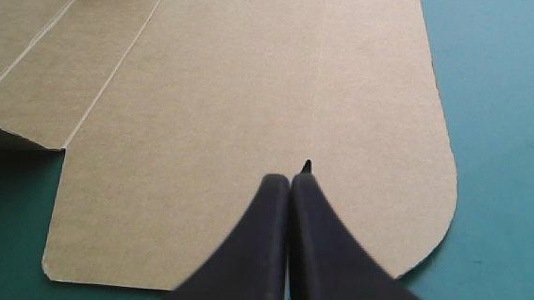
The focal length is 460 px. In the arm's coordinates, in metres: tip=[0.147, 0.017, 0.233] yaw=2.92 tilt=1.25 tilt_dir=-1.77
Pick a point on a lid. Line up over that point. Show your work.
Lid: at (248, 69)
Going straight down, the gripper lands: below the picture
Offset right in the picture ≈ -0.042 m
Offset up in the picture ≈ 0.250 m
Picture right, in the arm's axes = (cos(yaw), sin(yaw)) = (cos(2.92), sin(2.92)) = (-0.976, 0.220)
Picture up, in the arm's axes = (-sin(yaw), cos(yaw)) = (-0.220, -0.976)
Move = offset right × picture right + offset up × picture up = -0.042 × (-0.976, 0.220) + 0.250 × (-0.220, -0.976) = (-0.014, -0.253) m
New position = tip + move = (0.147, 0.017) + (-0.014, -0.253) = (0.133, -0.236) m
Distance to move = √((-0.014)² + (-0.253)²) = 0.253 m
Lined up before the move (within 0.02 m)? 0.253 ≥ 0.02, so no
